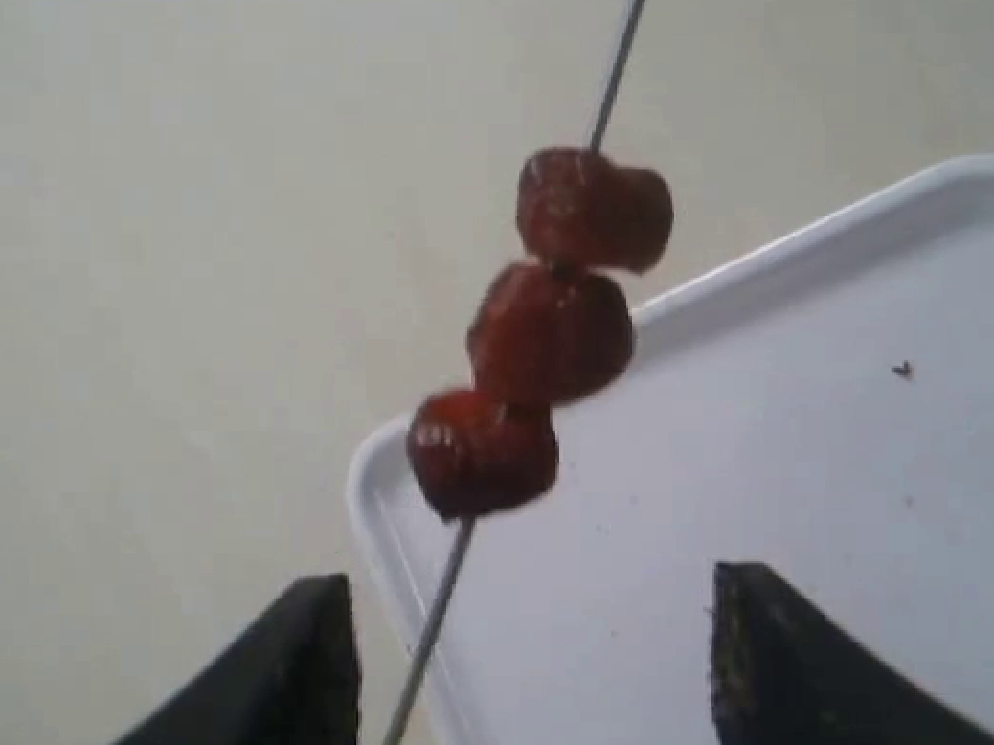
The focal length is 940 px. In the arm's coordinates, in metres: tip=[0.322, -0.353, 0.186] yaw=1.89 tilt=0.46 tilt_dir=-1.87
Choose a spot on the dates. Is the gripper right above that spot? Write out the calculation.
Dates: at (550, 326)
Spot straight below the gripper: (752, 433)
Offset right in the picture ≈ -0.013 m
Offset up in the picture ≈ 0.038 m
Picture right, in the arm's axes = (cos(yaw), sin(yaw)) = (cos(1.89), sin(1.89)) = (-0.314, 0.949)
Picture up, in the arm's axes = (-sin(yaw), cos(yaw)) = (-0.949, -0.314)
Move = offset right × picture right + offset up × picture up = -0.013 × (-0.314, 0.949) + 0.038 × (-0.949, -0.314) = (-0.032, -0.024) m
Target = tip + move = (0.322, -0.353) + (-0.032, -0.024) = (0.290, -0.377) m
Length of the move = √((-0.032)² + (-0.024)²) = 0.040 m
Lined up (within 0.02 m)? 0.040 ≥ 0.02, so no
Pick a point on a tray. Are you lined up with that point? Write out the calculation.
Tray: at (864, 544)
Spot straight below the gripper: (752, 433)
Offset right in the picture ≈ 0.034 m
Offset up in the picture ≈ -0.033 m
Picture right, in the arm's axes = (cos(yaw), sin(yaw)) = (cos(1.89), sin(1.89)) = (-0.314, 0.949)
Picture up, in the arm's axes = (-sin(yaw), cos(yaw)) = (-0.949, -0.314)
Move = offset right × picture right + offset up × picture up = 0.034 × (-0.314, 0.949) + (-0.033) × (-0.949, -0.314) = (0.021, 0.043) m
Target = tip + move = (0.322, -0.353) + (0.021, 0.043) = (0.343, -0.310) m
Length of the move = √(0.021² + 0.043²) = 0.048 m
Lined up (within 0.02 m)? 0.048 ≥ 0.02, so no
